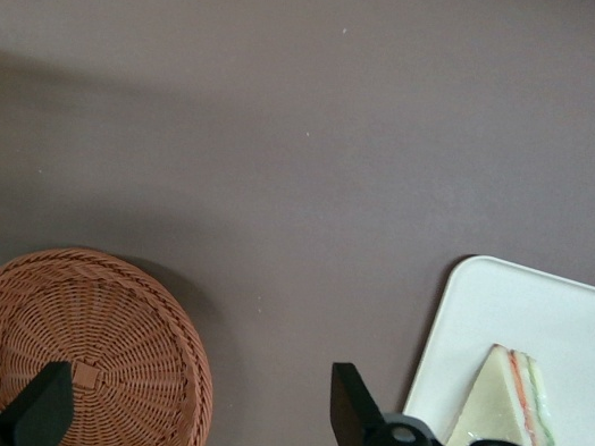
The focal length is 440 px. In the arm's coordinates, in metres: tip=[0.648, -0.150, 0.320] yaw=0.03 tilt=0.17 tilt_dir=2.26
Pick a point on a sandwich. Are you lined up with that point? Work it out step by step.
Sandwich: at (506, 403)
Going straight down, the gripper lands at: (255, 263)
Error right in the picture ~ 0.257 m
Error up in the picture ~ -0.142 m
Picture right, in the arm's axes = (cos(yaw), sin(yaw)) = (cos(0.03), sin(0.03)) = (1.000, 0.030)
Picture up, in the arm's axes = (-sin(yaw), cos(yaw)) = (-0.030, 1.000)
Move = error right * picture right + error up * picture up = 0.257 * (1.000, 0.030) + (-0.142) * (-0.030, 1.000) = (0.261, -0.134) m
Goal = tip + move = (0.648, -0.150) + (0.261, -0.134) = (0.909, -0.284) m
Distance to move = sqrt(0.261**2 + (-0.134)**2) = 0.293 m
Lined up (within 0.02 m)? 0.293 >= 0.02, so no
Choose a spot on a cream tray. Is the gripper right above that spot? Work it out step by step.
Cream tray: at (506, 311)
Going straight down, the gripper lands at: (255, 263)
Error right in the picture ~ 0.263 m
Error up in the picture ~ -0.051 m
Picture right, in the arm's axes = (cos(yaw), sin(yaw)) = (cos(0.03), sin(0.03)) = (1.000, 0.030)
Picture up, in the arm's axes = (-sin(yaw), cos(yaw)) = (-0.030, 1.000)
Move = error right * picture right + error up * picture up = 0.263 * (1.000, 0.030) + (-0.051) * (-0.030, 1.000) = (0.265, -0.043) m
Goal = tip + move = (0.648, -0.150) + (0.265, -0.043) = (0.913, -0.193) m
Distance to move = sqrt(0.265**2 + (-0.043)**2) = 0.268 m
Lined up (within 0.02 m)? 0.268 >= 0.02, so no
